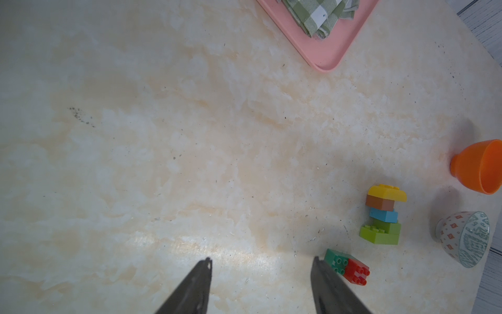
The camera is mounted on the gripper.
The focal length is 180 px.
Tell me the horizontal and vertical moves to align the end effector with the folded green checked cloth at 318,16. Report lengths in centimeters. -> Right: 8.6 centimeters and up: 15.3 centimeters
fingertips to the pink tray at 325,54 under 60 centimeters? (Y/N) -> Y
Still short of the folded green checked cloth at 318,16 after the jaws advance 60 centimeters straight ahead? (Y/N) -> N
